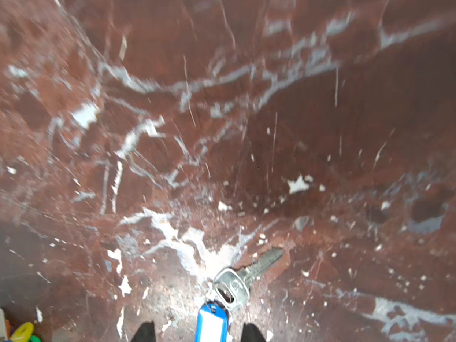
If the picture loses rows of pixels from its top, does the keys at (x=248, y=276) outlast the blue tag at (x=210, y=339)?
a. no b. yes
a
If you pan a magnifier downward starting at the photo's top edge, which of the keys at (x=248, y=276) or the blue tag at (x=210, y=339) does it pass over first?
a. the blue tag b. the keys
b
